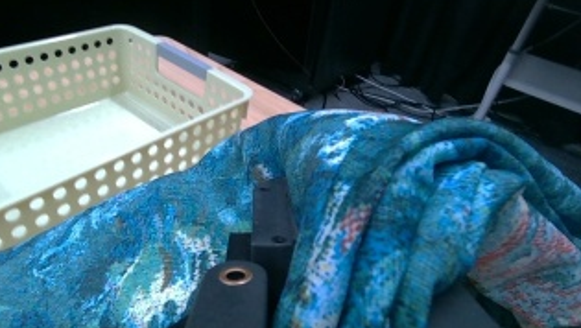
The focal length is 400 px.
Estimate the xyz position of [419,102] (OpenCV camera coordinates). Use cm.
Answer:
(67.1, -32.1, 215.9)

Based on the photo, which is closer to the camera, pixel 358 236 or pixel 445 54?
pixel 358 236

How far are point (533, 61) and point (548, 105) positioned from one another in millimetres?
329

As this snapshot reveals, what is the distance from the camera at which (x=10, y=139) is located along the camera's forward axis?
1.272ft

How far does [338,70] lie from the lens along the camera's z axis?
1.962m

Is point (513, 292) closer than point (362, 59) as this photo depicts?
Yes

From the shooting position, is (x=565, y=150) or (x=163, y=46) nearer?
(x=163, y=46)

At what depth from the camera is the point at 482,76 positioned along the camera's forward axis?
2033mm

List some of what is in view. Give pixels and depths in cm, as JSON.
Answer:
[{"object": "cloth", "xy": [390, 183], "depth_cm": 7.3}]

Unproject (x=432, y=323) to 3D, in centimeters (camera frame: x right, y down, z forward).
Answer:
(2.2, 2.5, 6.2)

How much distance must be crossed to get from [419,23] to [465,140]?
2.242m

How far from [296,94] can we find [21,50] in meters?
1.503

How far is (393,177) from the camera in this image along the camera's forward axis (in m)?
0.074

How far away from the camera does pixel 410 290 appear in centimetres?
6.4

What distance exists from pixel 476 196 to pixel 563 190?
0.032m

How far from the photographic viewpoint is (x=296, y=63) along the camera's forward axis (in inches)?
68.23

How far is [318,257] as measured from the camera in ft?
0.222

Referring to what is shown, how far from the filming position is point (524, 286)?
87 millimetres
